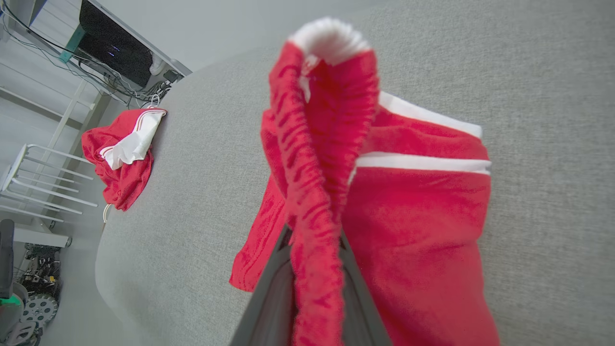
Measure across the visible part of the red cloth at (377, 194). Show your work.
Physical span ≈ 17.1 cm
Opposite edges: (265, 193), (488, 195)
Span in pixels = √((488 − 265)² + (195 − 193)²) = 223 px
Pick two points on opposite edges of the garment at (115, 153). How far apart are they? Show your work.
Physical span ≈ 18.5 cm
Opposite edges: (104, 198), (127, 110)
Span in pixels = √((127 − 104)² + (198 − 110)²) = 91 px
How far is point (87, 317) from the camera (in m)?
1.31
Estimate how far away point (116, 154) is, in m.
0.40
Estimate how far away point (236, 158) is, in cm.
28.1
